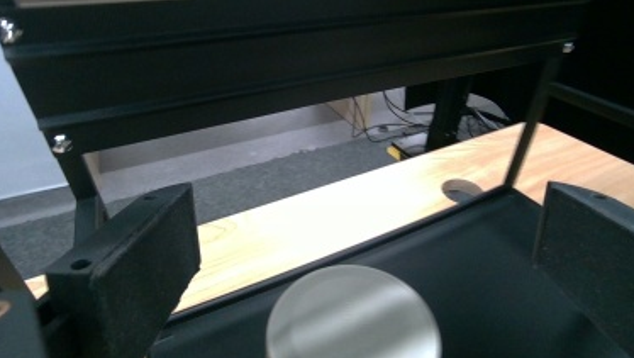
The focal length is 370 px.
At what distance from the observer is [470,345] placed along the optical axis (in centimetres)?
28.3

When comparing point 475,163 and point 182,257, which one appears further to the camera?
point 475,163

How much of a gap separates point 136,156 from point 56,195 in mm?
403

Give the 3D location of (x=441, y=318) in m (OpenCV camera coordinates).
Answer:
(0.104, 0.115, 0.303)

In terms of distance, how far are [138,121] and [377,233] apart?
0.27m

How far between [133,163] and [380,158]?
3.822 feet

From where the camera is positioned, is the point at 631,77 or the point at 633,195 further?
the point at 631,77

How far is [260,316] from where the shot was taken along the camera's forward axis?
308 mm

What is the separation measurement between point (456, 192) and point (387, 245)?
0.442 feet

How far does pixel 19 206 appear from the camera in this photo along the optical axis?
1374mm

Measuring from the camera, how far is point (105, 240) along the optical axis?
0.07 m

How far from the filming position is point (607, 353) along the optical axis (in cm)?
27.8

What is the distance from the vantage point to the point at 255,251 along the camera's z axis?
1.206 ft

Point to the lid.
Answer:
[351, 326]

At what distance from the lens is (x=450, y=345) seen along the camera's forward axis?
0.28 meters

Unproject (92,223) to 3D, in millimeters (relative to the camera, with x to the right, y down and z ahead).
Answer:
(-107, 21, 178)

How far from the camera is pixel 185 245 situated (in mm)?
90

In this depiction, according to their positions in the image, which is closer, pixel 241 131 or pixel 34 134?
pixel 34 134
